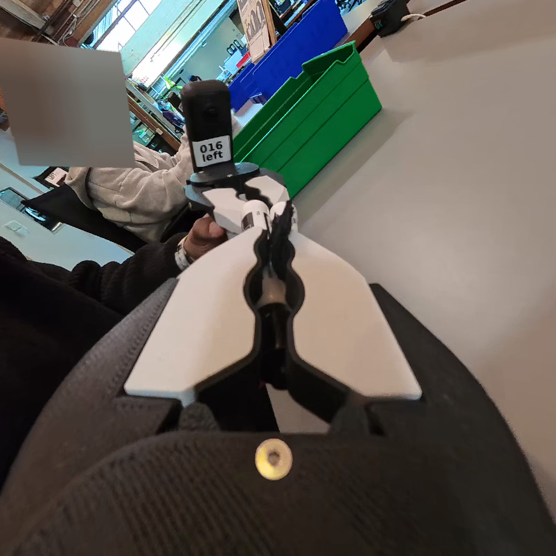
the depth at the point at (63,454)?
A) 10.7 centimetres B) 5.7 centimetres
B) 5.7 centimetres

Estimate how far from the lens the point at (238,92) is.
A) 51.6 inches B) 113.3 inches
A) 51.6 inches

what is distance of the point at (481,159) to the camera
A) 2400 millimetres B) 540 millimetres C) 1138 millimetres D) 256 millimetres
D) 256 millimetres

